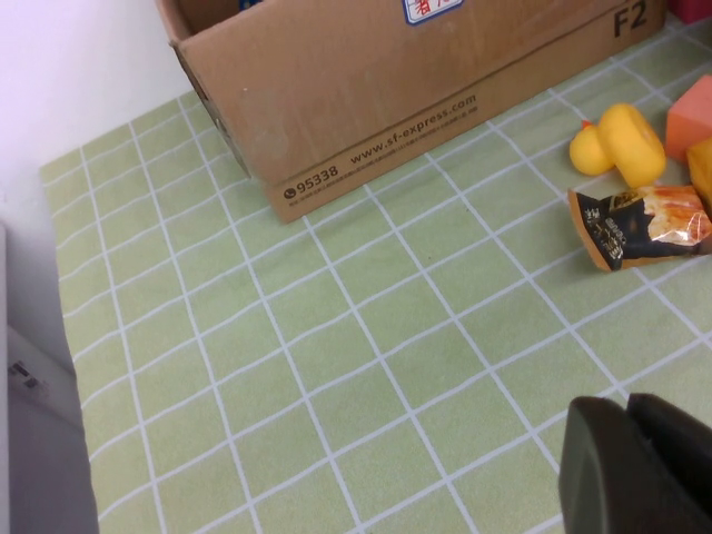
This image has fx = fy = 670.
What's the range from the camera to point (95, 195)?
=> 22.4 inches
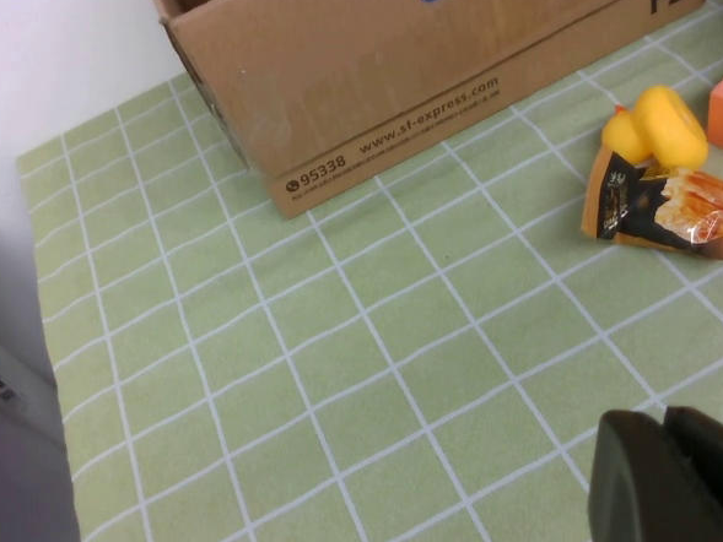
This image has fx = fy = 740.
What's the range from the camera to point (317, 477)?
=> 14.3 inches
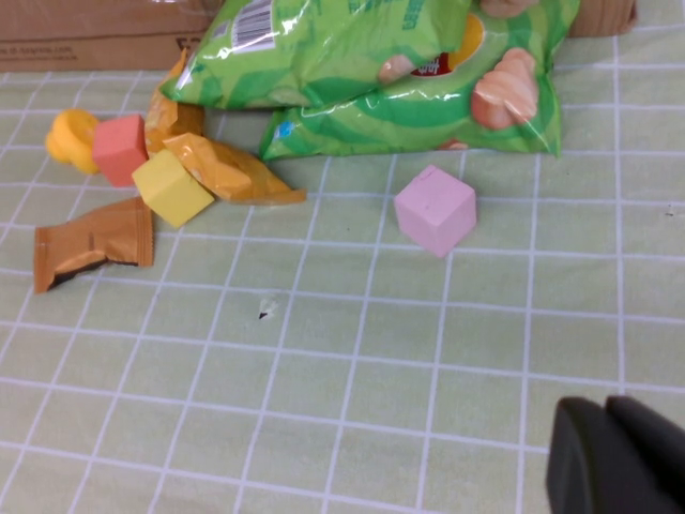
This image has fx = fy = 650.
What's the range from the camera to point (582, 469)?
=> 3.7 inches
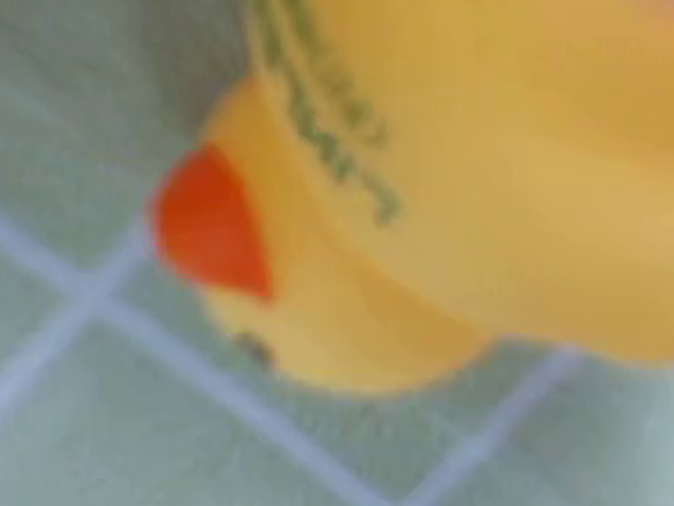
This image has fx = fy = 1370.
What's the range from the camera to point (210, 76)?
=> 5.0 inches
